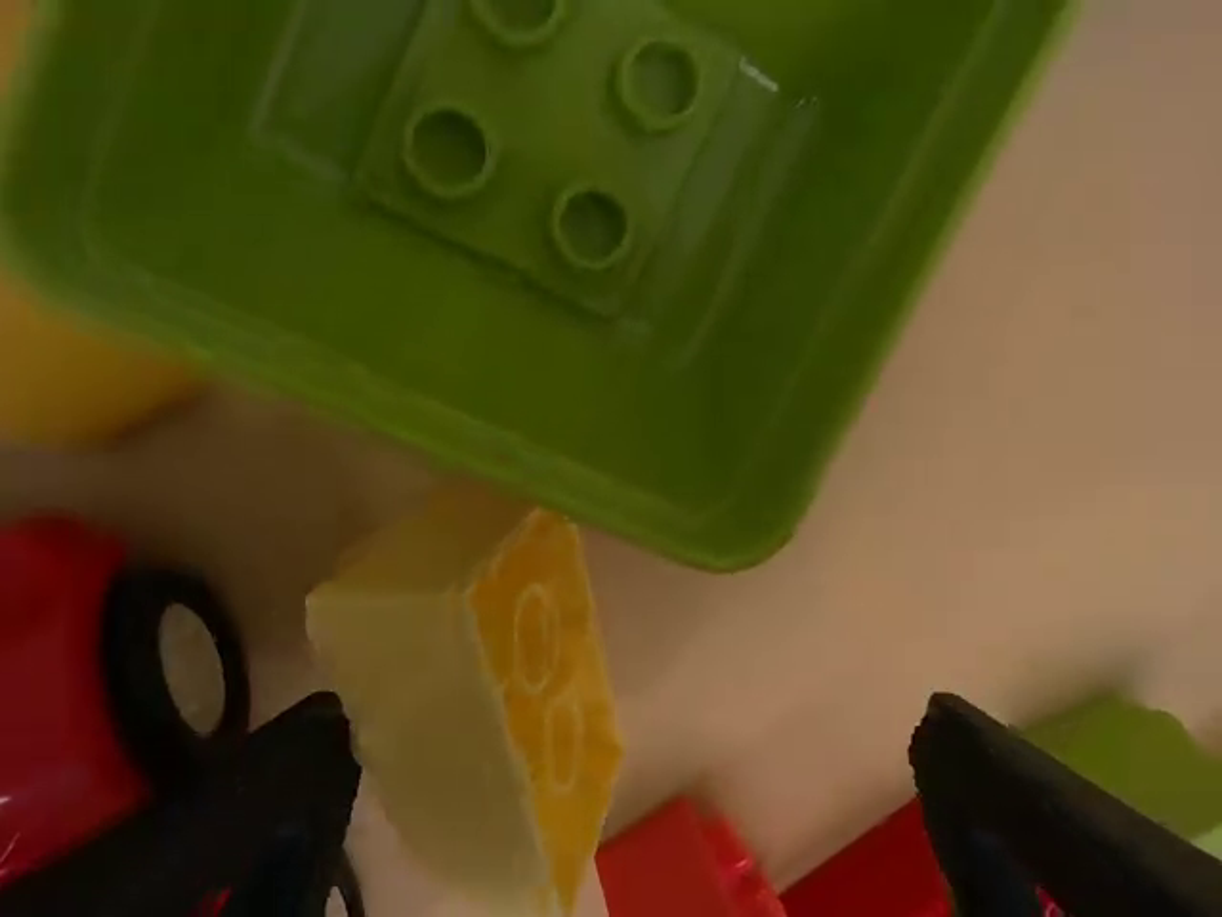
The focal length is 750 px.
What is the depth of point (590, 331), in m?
0.086
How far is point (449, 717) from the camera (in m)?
0.076
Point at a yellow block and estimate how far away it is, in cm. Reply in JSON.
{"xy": [556, 667], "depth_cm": 8.8}
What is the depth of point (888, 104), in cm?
7.2
